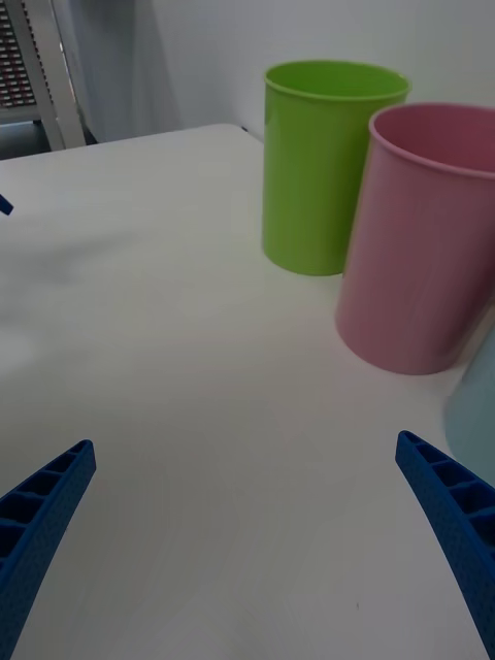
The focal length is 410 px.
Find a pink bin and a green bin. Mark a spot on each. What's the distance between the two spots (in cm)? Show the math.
Pink bin: at (429, 242), depth ≈ 32.0 cm
Green bin: at (324, 170), depth ≈ 44.5 cm
Offset in the image plane ≈ 12.2 cm
Depth offset = 44.5 - 32.0 = 12.5 cm
Distance = sqrt(offset in the image plane^2 + depth offset^2) = sqrt(12.2^2 + 12.5^2) = 17.5 cm
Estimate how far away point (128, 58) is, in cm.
156.5
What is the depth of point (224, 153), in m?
0.843
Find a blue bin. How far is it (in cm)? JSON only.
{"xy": [479, 401], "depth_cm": 32.7}
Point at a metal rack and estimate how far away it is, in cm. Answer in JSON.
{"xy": [26, 61], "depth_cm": 207.7}
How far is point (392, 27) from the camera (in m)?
0.538
